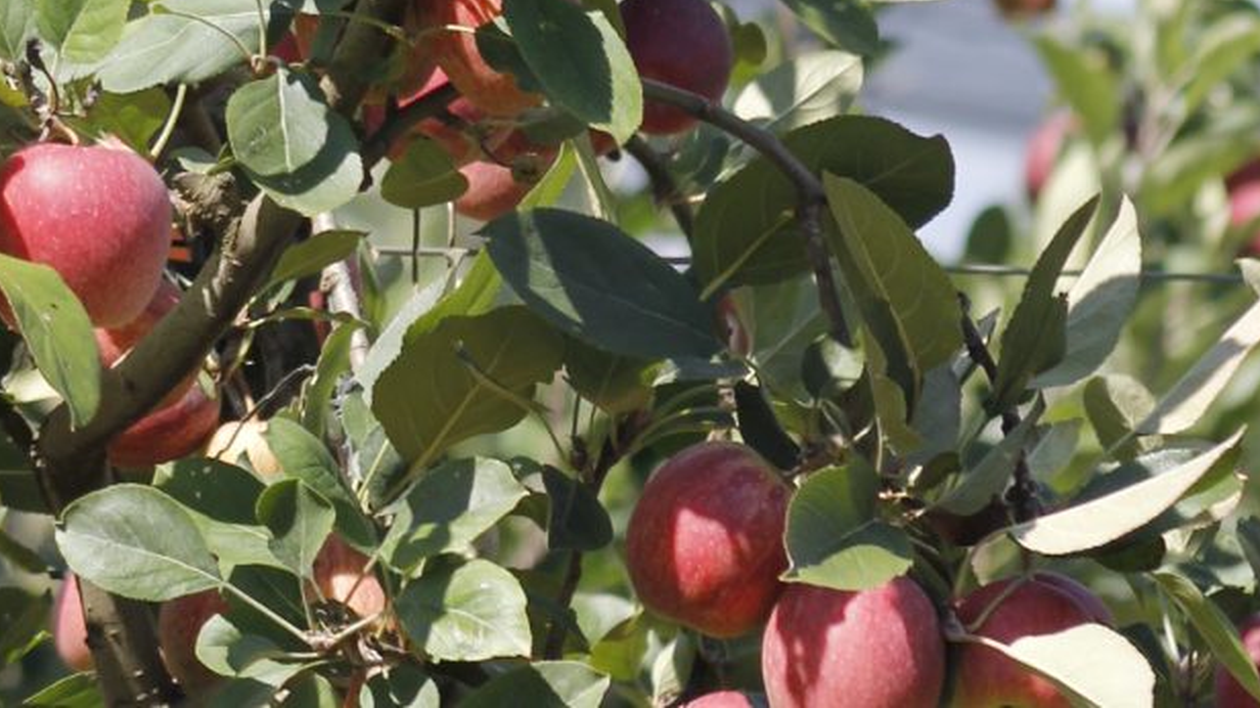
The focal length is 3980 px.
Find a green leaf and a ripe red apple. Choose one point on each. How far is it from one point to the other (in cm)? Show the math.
Green leaf: pixel (602, 285), depth ≈ 144.8 cm
Ripe red apple: pixel (710, 539), depth ≈ 143.9 cm
Gap in the image plane ≈ 9.9 cm
Depth gap = 144.8 - 143.9 = 0.9 cm
Total distance = √(gap in the image plane² + depth gap²) = √(9.9² + 0.9²) = 9.9 cm
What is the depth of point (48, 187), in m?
1.371
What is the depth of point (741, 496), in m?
1.444
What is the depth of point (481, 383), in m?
1.477
